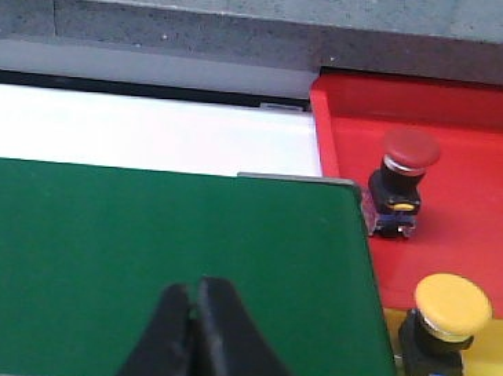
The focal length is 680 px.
Input: For my lab report, what is the width of the red button at pixel 412,148 (mm)?
Output: 35 millimeters.
Input: Is the yellow button at pixel 452,303 nearer the camera than the red button at pixel 412,148, or is it the reverse?
Output: The yellow button.
